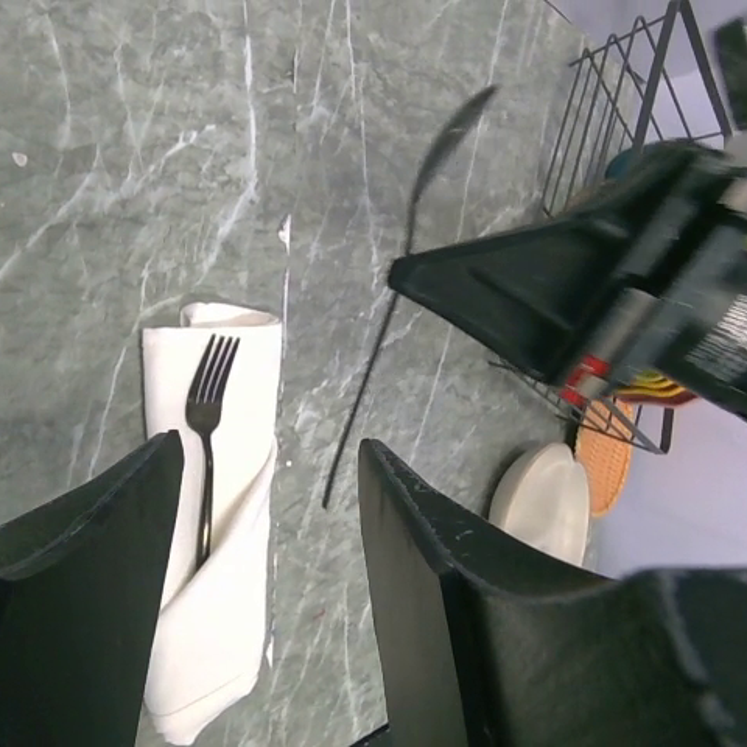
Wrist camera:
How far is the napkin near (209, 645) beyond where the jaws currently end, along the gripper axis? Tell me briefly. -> 0.028 m along the approach axis.
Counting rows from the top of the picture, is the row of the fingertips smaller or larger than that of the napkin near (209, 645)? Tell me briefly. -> The row number is smaller for the fingertips.
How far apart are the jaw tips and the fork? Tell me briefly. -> roughly 0.226 m
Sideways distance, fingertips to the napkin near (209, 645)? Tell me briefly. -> 0.045 m to the left, more or less.
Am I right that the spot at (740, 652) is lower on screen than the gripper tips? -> Yes.
